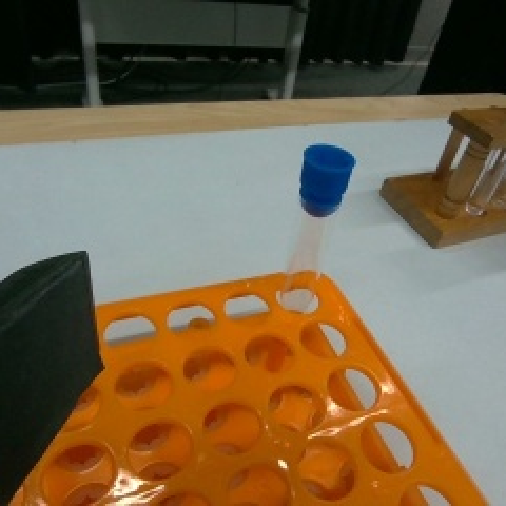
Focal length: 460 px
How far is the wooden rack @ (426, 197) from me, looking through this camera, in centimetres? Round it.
34 cm.

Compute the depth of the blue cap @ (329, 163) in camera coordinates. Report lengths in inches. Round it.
6 in.

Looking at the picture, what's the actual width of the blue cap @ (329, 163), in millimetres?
14 mm.

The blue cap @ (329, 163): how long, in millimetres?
23 mm.

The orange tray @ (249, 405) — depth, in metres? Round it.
0.15 m.

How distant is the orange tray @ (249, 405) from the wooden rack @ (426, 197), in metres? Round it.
0.24 m.

